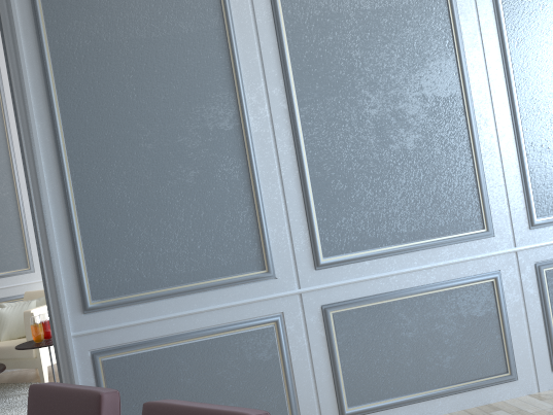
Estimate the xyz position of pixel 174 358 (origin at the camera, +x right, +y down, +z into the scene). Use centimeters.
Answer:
(-43, 63, 383)

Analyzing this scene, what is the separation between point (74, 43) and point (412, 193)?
1598 millimetres

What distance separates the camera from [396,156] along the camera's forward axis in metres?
4.06

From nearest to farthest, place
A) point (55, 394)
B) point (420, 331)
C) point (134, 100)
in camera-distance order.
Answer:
point (55, 394) → point (134, 100) → point (420, 331)

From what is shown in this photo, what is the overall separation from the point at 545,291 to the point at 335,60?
1428mm

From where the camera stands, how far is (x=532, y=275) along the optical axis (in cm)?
420

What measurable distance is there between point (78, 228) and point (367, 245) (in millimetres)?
1247

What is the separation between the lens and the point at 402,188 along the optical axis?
4.06 m

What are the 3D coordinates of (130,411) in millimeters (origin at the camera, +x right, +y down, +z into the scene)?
(-607, 846, 3787)

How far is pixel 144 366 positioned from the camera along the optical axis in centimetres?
380

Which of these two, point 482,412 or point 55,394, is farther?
point 482,412

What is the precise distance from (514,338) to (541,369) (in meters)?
0.19

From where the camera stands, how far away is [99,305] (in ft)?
12.3

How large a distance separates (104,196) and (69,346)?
2.07 feet

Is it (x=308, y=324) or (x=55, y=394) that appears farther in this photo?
(x=308, y=324)

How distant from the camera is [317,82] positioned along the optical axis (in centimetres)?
398

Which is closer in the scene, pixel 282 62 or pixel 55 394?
pixel 55 394

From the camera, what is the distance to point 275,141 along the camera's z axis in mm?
3941

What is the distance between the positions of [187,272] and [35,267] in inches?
146

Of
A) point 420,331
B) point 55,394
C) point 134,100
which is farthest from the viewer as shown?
point 420,331

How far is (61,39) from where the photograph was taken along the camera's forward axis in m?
3.73

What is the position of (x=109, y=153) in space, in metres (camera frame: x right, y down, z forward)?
(-0.69, -0.22, 3.77)

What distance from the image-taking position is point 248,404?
3901 millimetres
